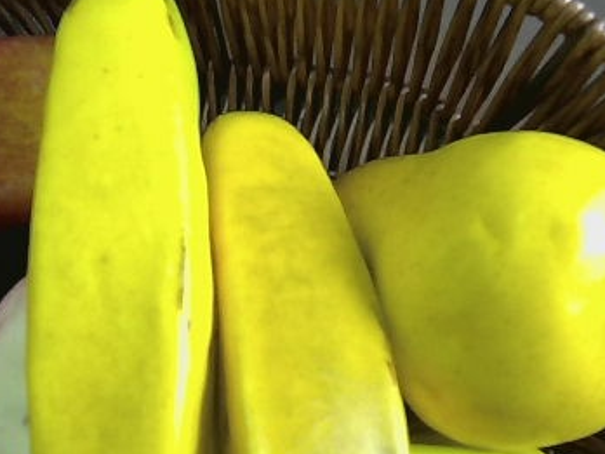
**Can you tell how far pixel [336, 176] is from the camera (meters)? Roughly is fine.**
0.25 meters

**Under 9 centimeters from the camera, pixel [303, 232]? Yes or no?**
No

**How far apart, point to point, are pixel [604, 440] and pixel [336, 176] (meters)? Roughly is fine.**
0.11 meters

